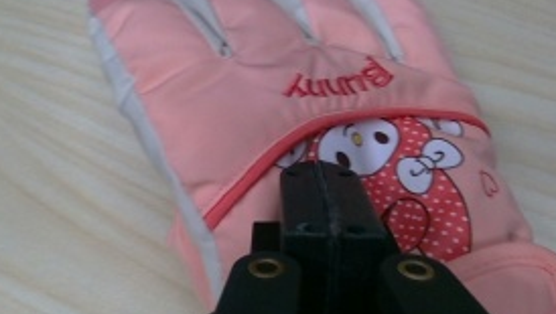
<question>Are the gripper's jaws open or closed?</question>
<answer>Closed</answer>
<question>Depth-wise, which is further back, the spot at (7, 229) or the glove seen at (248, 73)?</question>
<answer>the spot at (7, 229)</answer>
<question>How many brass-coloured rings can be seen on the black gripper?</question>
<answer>There are two brass-coloured rings.</answer>
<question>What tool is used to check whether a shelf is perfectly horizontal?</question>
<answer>A spirit level</answer>
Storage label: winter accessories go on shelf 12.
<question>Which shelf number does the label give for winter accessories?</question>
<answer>Shelf 12</answer>
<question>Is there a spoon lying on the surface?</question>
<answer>No, there isn't</answer>
